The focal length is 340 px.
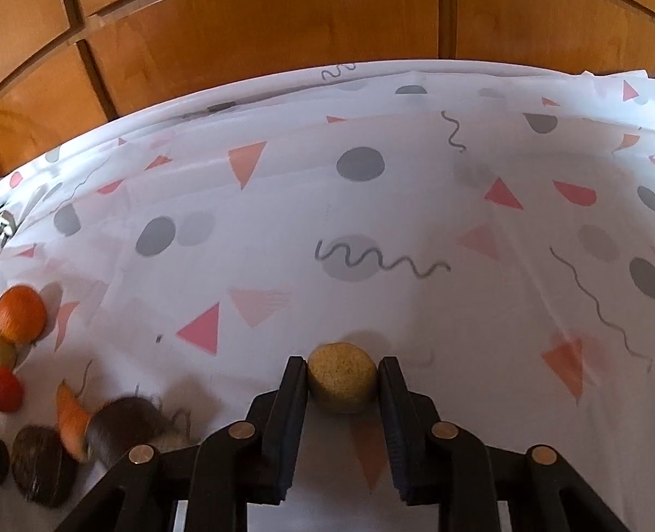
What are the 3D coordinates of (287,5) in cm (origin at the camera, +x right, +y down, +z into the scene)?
(-4.2, -25.3, 25.2)

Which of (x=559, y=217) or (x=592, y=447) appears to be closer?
(x=592, y=447)

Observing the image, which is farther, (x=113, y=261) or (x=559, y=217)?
(x=113, y=261)

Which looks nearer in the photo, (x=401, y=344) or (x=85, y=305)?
(x=401, y=344)

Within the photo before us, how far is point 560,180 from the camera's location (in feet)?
0.61

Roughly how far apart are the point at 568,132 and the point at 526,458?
235 millimetres

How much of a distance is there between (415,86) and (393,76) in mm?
26

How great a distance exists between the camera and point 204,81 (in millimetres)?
303

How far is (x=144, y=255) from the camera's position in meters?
0.19

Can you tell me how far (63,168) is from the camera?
0.30 m

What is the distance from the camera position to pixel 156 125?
306 mm

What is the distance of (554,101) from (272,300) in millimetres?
345

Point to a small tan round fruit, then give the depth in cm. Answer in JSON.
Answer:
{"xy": [343, 383], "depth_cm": 10.8}

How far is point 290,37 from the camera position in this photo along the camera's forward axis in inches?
10.96

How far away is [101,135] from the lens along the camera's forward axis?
299 mm

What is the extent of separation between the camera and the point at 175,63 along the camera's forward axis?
28.1 centimetres

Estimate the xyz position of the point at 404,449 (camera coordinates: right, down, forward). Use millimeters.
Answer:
(18, 43, 69)

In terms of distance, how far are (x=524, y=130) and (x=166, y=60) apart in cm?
34.2
